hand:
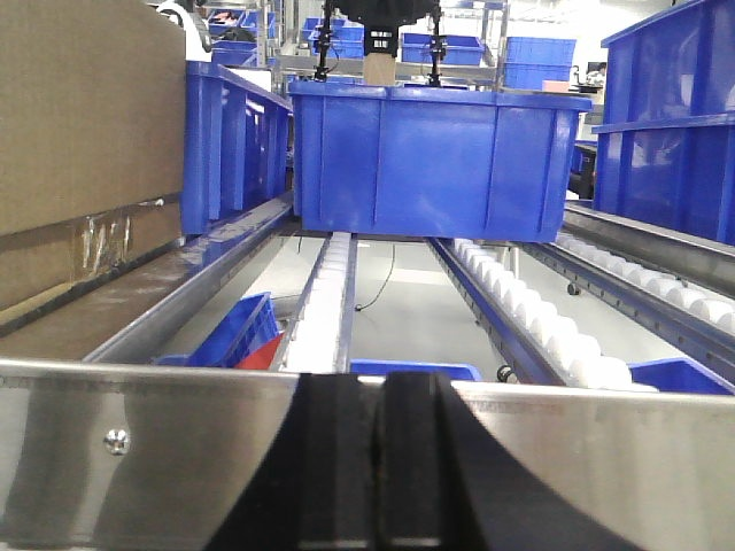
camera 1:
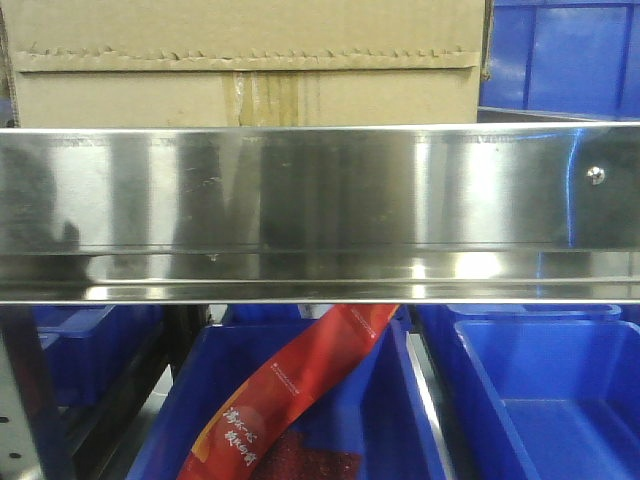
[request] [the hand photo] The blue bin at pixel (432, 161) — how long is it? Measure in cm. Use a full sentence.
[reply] Lengthwise, the blue bin at pixel (432, 161) comes in at around 32.5 centimeters.
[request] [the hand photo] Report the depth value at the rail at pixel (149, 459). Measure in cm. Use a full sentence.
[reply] The rail at pixel (149, 459) sits 20.6 centimeters from the camera.
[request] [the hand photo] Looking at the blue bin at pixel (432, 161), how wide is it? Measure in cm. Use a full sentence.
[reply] Edge to edge, the blue bin at pixel (432, 161) spans 17.3 centimeters.
